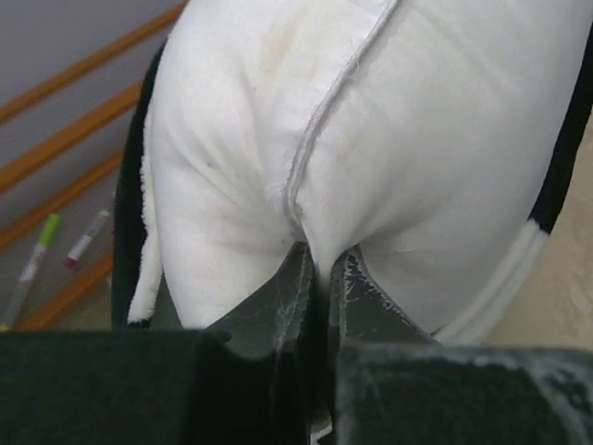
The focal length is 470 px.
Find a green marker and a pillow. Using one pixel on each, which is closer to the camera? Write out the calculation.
Green marker: at (51, 226), depth ≈ 53.3 cm
Pillow: at (366, 78), depth ≈ 12.5 cm
Depths: 12.5 < 53.3
Answer: pillow
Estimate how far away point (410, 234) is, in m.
0.15
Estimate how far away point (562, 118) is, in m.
0.19
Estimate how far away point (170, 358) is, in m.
0.03
